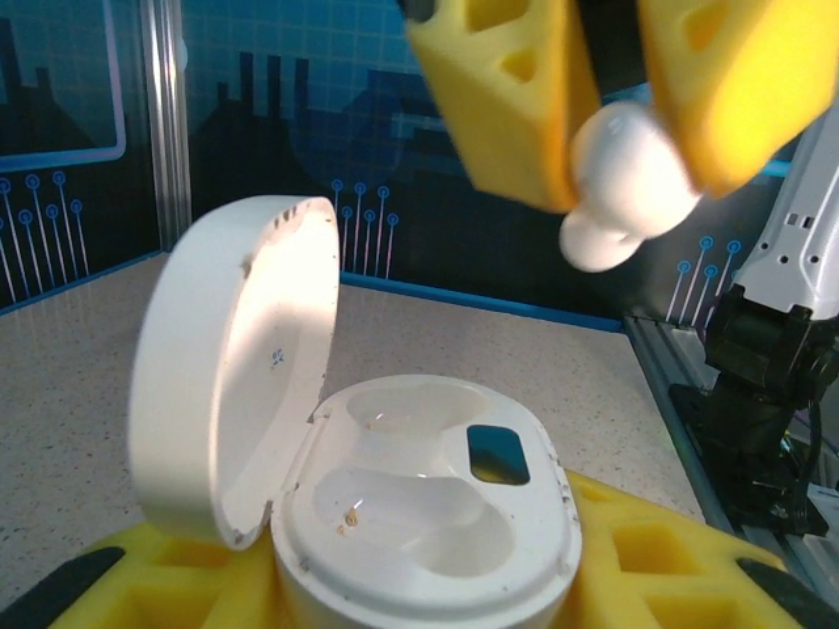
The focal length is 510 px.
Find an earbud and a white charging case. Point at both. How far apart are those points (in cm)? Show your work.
Earbud: at (625, 182), depth ≈ 6.4 cm
White charging case: at (426, 524), depth ≈ 6.8 cm
Gap across the image ≈ 5.1 cm
Depth gap = 6.8 − 6.4 = 0.4 cm
Total distance = √(gap across the image² + depth gap²) = √(5.1² + 0.4²) = 5.1 cm
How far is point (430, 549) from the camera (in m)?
0.064
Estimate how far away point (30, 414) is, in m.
0.404
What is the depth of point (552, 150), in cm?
6.8
